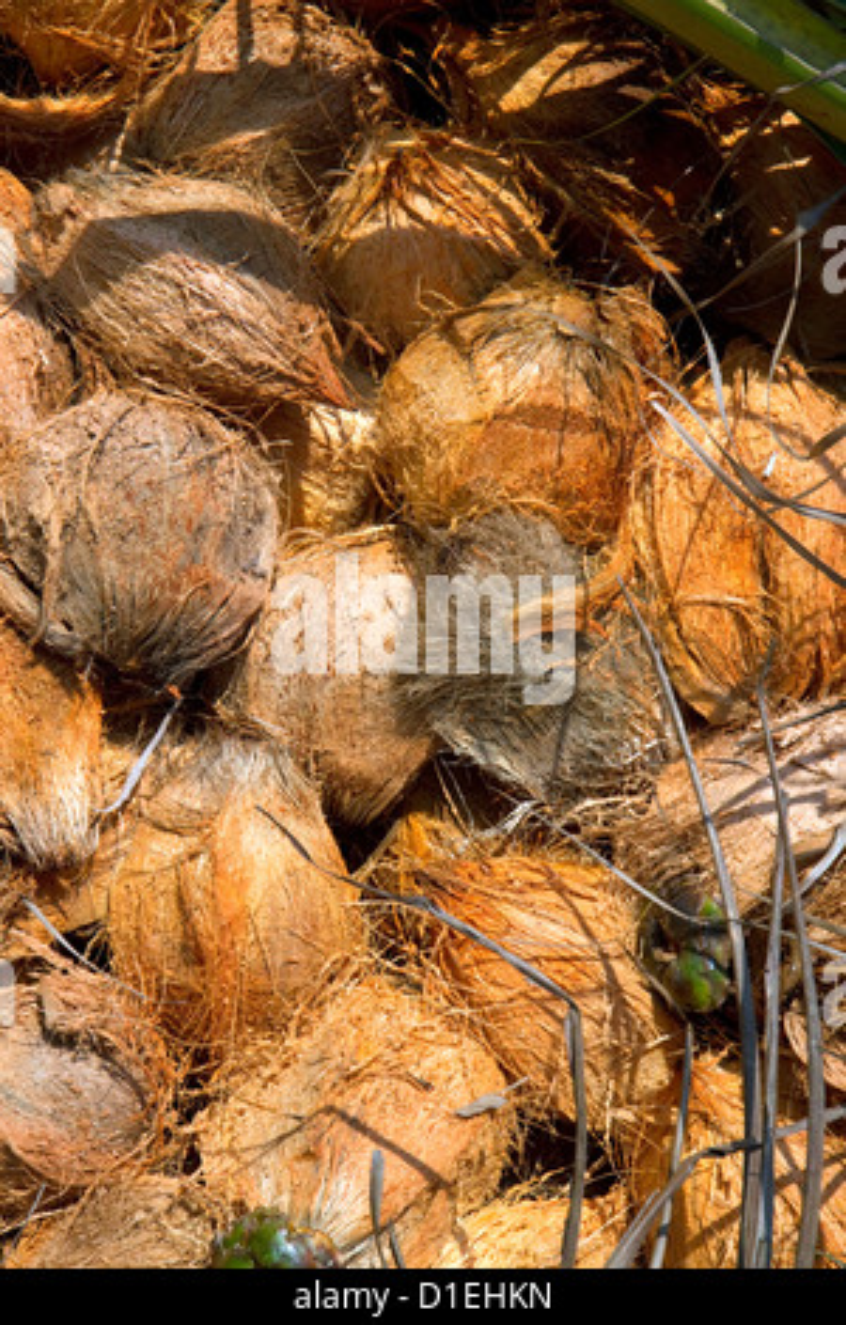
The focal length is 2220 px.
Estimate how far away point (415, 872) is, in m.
1.130
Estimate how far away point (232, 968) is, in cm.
107.6
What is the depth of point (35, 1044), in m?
1.063
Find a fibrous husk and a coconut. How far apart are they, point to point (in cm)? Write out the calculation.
Fibrous husk: at (227, 892), depth ≈ 107.6 cm
Coconut: at (356, 1120), depth ≈ 104.4 cm
Gap in the image plane ≈ 12.2 cm
Depth gap = 107.6 − 104.4 = 3.2 cm
Total distance = √(gap in the image plane² + depth gap²) = √(12.2² + 3.2²) = 12.6 cm
